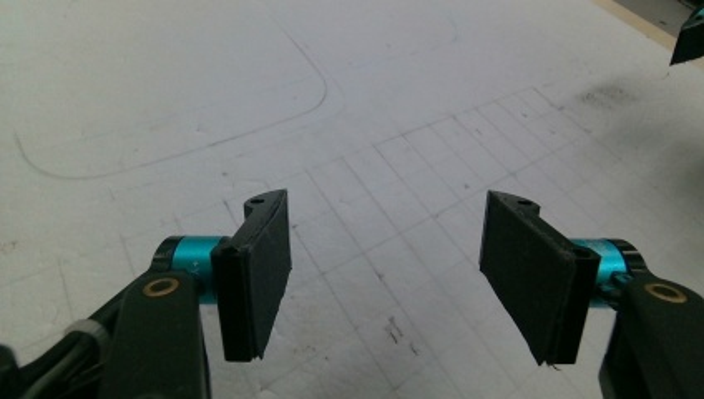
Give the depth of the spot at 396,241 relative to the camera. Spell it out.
one hundred fifty-five millimetres
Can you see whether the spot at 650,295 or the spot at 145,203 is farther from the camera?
the spot at 145,203
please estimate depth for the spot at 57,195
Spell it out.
one hundred thirty-eight millimetres
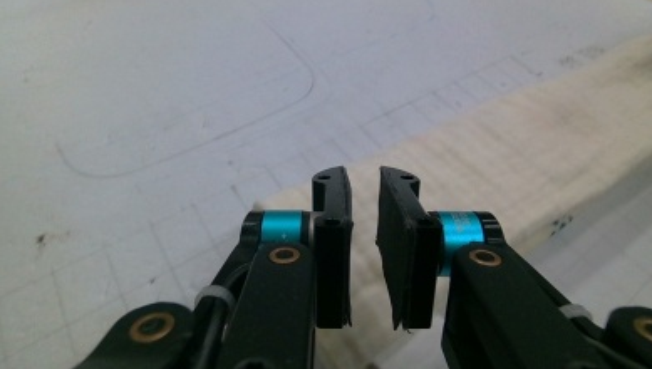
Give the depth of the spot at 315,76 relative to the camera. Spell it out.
two hundred twenty-eight millimetres
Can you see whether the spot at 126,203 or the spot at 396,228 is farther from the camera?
the spot at 126,203
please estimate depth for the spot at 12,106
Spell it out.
one hundred ninety-four millimetres
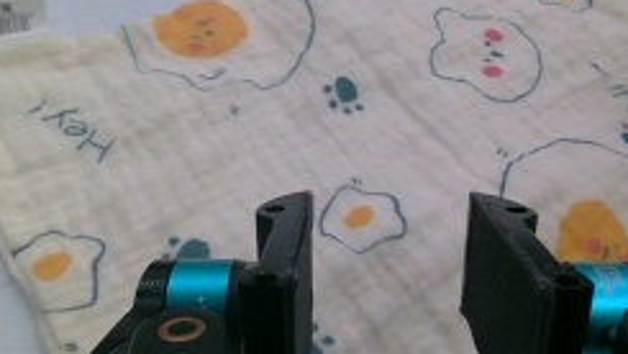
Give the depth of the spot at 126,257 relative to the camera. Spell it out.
one hundred sixty-four millimetres
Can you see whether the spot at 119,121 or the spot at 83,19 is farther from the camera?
the spot at 83,19
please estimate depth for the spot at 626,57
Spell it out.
two hundred fifty-one millimetres
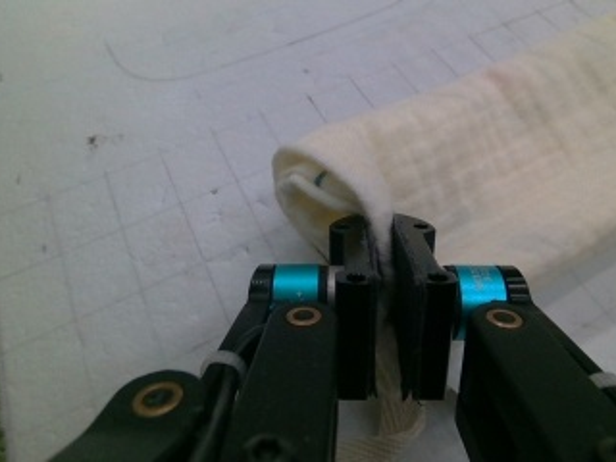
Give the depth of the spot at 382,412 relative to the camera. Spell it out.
eighty-eight millimetres
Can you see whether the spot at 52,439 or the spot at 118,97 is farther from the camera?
the spot at 118,97
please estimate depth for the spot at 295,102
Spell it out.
one hundred sixty-two millimetres
